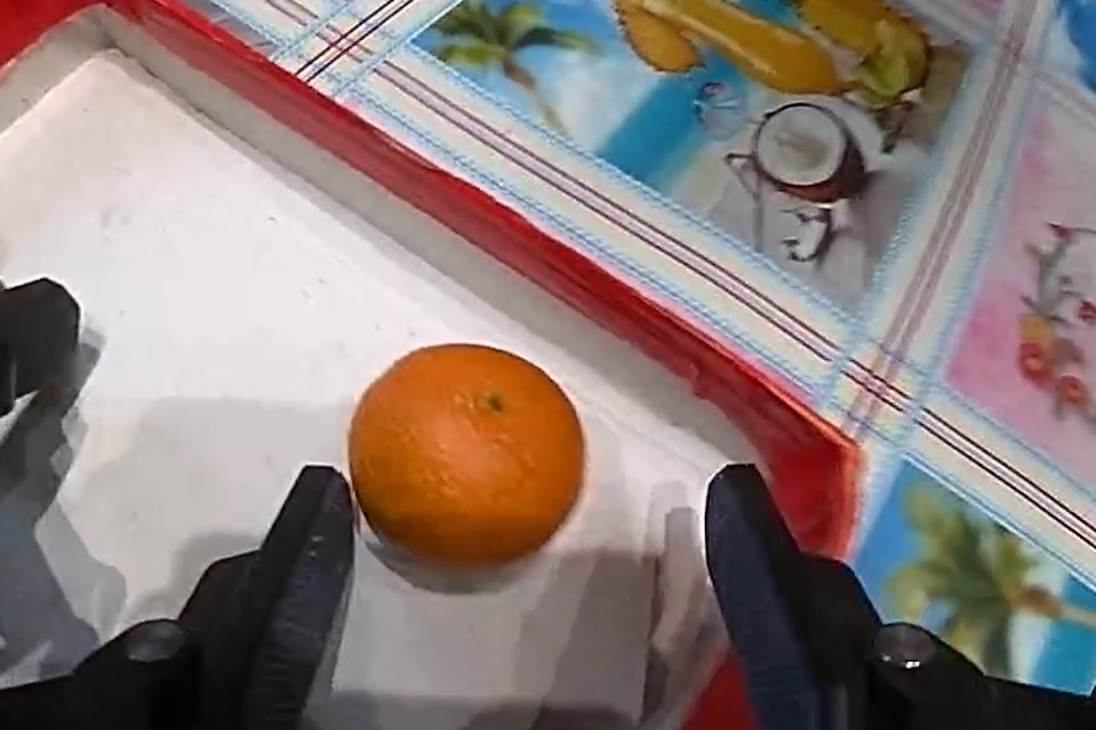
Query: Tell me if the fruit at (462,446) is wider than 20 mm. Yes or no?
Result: yes
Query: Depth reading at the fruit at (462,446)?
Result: about 114 mm
